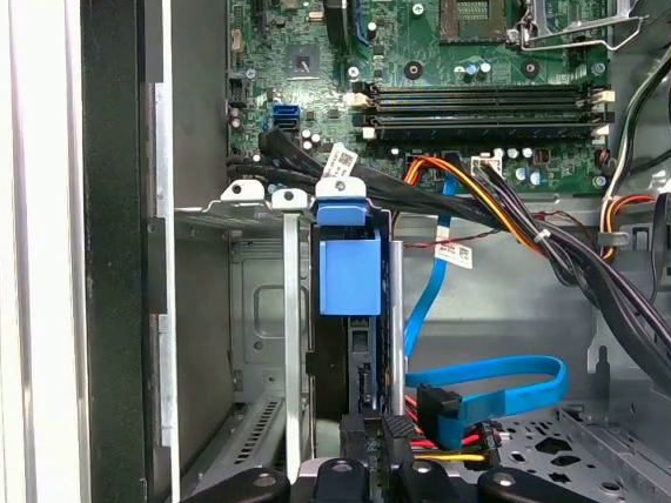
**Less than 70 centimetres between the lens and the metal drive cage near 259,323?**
yes

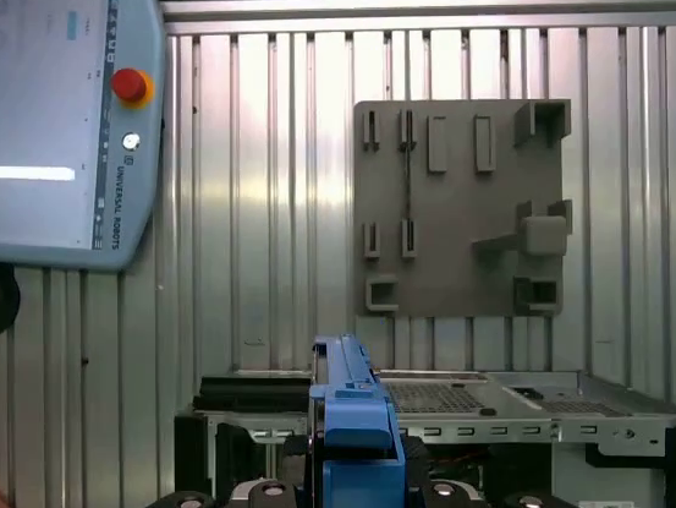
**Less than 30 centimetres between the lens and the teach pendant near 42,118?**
no

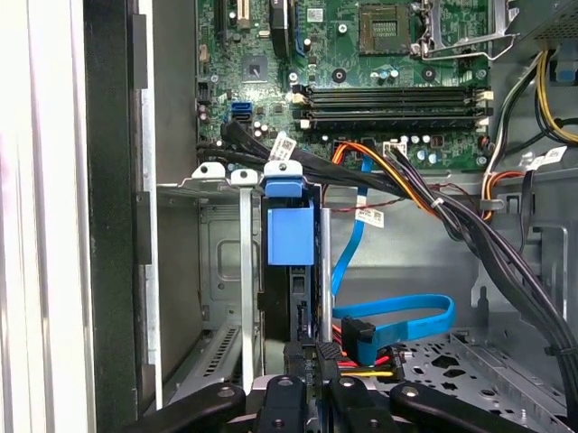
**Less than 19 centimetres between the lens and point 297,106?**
no

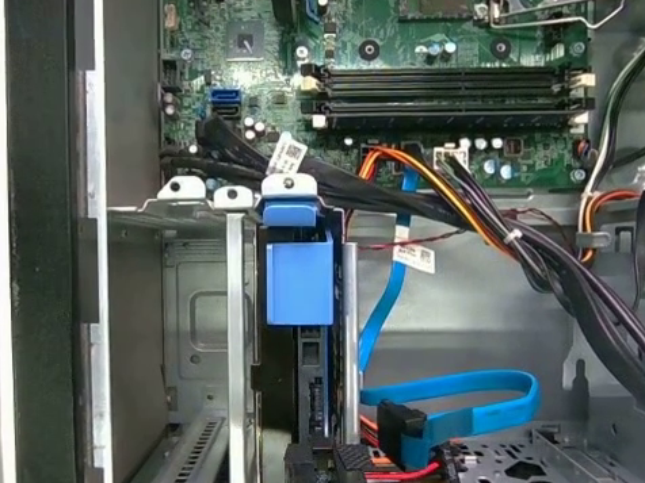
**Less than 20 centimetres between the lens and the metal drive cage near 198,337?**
no

